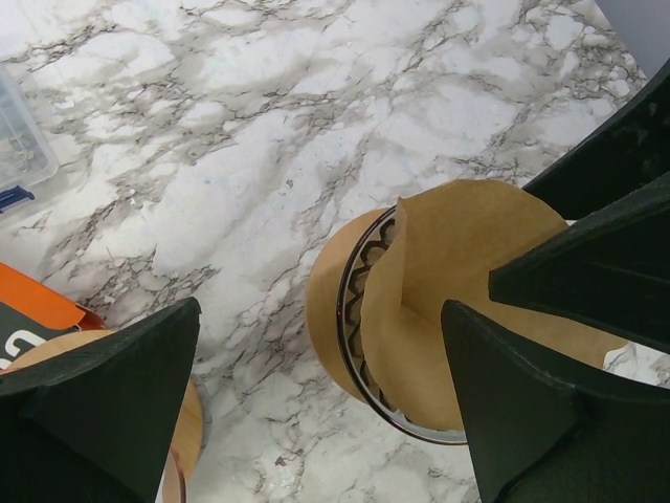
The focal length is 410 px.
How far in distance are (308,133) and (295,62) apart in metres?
0.078

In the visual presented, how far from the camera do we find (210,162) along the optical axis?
14.87 inches

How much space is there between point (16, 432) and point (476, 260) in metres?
0.157

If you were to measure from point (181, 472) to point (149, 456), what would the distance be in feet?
0.231

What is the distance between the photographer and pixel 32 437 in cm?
6.8

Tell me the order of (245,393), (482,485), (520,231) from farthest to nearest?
(245,393)
(520,231)
(482,485)

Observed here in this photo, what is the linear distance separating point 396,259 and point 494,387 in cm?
7.0

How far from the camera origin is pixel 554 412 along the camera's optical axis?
7.3 centimetres

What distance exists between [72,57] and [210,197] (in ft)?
0.596

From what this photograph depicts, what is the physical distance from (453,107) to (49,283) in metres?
0.418

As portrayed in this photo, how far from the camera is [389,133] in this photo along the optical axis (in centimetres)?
41.8

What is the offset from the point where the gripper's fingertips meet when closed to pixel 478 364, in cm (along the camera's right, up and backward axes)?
(4.5, -1.0, 3.8)

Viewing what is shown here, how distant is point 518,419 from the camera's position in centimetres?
8.8

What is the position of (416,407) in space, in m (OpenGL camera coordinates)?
(0.031, -0.059, -0.162)

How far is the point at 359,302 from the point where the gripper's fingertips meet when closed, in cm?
2.5

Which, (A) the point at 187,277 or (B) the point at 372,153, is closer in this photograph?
(A) the point at 187,277

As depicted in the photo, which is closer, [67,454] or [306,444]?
[67,454]

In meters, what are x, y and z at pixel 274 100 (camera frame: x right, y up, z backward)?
(-0.062, 0.153, -0.401)

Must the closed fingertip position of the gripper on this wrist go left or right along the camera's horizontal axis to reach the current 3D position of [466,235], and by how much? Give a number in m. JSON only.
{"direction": "right", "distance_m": 0.060}

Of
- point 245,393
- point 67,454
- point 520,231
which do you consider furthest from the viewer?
point 245,393

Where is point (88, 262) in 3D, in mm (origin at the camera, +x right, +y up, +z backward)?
(-210, -5, -342)

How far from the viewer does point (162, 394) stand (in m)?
0.118

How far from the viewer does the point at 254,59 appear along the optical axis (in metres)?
0.406

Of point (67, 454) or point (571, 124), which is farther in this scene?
point (571, 124)

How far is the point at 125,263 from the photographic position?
0.348m

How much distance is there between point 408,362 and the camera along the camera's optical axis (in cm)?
16.8

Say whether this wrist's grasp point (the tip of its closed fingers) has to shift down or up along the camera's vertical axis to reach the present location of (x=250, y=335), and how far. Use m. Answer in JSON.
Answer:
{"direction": "down", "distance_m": 0.050}
